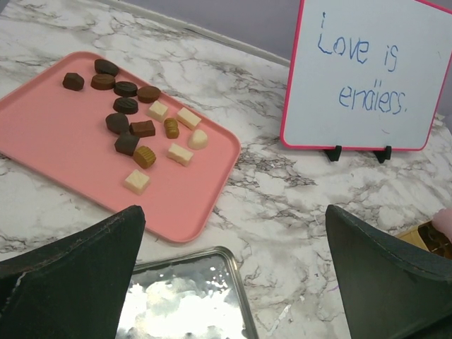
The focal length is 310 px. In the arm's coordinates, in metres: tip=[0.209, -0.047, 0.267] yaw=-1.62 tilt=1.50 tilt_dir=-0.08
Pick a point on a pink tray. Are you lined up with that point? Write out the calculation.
Pink tray: at (45, 127)
Where the gripper would land, going straight down: (150, 313)
Error right in the picture ~ -0.175 m
Error up in the picture ~ 0.216 m
Picture right, in the arm's axes = (cos(yaw), sin(yaw)) = (cos(-1.62), sin(-1.62)) = (-0.049, -0.999)
Picture up, in the arm's axes = (-sin(yaw), cos(yaw)) = (0.999, -0.049)
Move = error right * picture right + error up * picture up = -0.175 * (-0.049, -0.999) + 0.216 * (0.999, -0.049) = (0.224, 0.164) m
New position = tip + move = (0.209, -0.047) + (0.224, 0.164) = (0.433, 0.117) m
Length of the move = sqrt(0.224**2 + 0.164**2) = 0.278 m
Lined up (within 0.02 m)? 0.278 >= 0.02, so no
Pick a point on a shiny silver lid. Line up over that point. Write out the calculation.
Shiny silver lid: at (180, 297)
Where the gripper would land, going straight down: (150, 313)
Error right in the picture ~ 0.031 m
Error up in the picture ~ 0.020 m
Picture right, in the arm's axes = (cos(yaw), sin(yaw)) = (cos(-1.62), sin(-1.62)) = (-0.049, -0.999)
Picture up, in the arm's axes = (-sin(yaw), cos(yaw)) = (0.999, -0.049)
Move = error right * picture right + error up * picture up = 0.031 * (-0.049, -0.999) + 0.020 * (0.999, -0.049) = (0.018, -0.032) m
New position = tip + move = (0.209, -0.047) + (0.018, -0.032) = (0.227, -0.079) m
Length of the move = sqrt(0.018**2 + (-0.032)**2) = 0.037 m
Lined up before moving (within 0.02 m)? 0.037 >= 0.02, so no
